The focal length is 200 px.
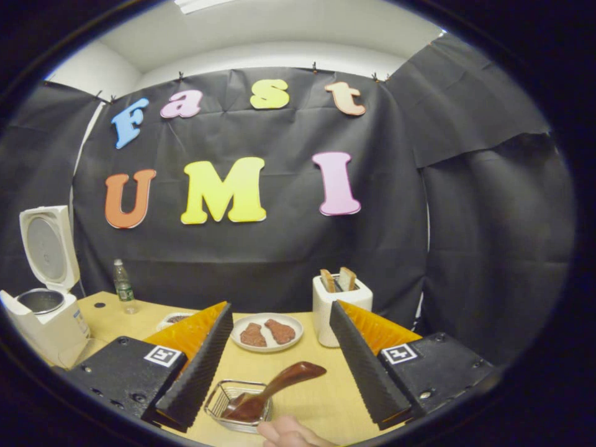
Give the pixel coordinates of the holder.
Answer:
(238, 403)

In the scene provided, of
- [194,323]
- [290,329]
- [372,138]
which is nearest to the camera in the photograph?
[194,323]

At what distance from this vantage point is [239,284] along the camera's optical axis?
2.433 ft

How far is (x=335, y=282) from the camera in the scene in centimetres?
53.6

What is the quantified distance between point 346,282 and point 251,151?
2.314 ft

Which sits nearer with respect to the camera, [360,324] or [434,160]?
[360,324]

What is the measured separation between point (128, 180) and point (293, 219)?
0.85 m

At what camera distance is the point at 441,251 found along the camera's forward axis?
717mm

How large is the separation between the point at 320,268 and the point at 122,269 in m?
0.76

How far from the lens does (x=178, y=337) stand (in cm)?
8.1

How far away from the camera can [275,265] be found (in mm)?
758

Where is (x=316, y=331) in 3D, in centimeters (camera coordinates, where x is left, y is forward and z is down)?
(-5.5, 44.6, 31.7)

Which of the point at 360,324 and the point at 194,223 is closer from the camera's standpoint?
the point at 360,324

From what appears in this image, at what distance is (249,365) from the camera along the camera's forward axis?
0.32 m

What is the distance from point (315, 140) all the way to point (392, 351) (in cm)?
91.1

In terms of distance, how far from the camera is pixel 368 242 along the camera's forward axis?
79.4cm

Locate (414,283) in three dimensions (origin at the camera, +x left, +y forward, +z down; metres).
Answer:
(-0.568, 0.795, 0.319)

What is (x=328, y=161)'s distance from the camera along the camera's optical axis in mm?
813
